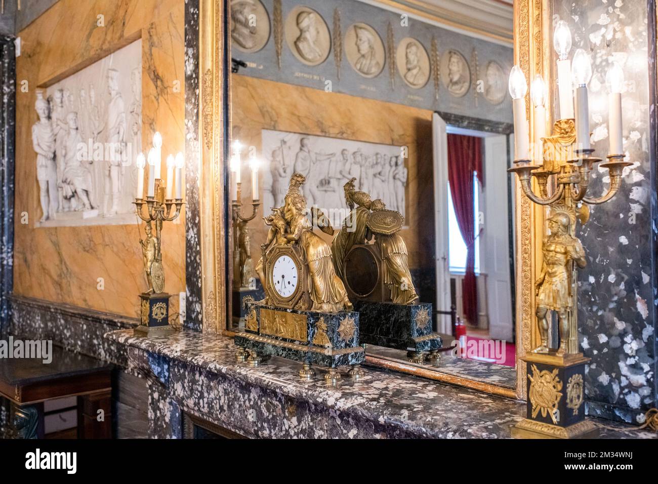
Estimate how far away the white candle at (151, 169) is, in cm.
393.6
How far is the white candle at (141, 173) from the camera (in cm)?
390.0
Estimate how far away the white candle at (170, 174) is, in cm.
403.5
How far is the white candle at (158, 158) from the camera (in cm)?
393.8
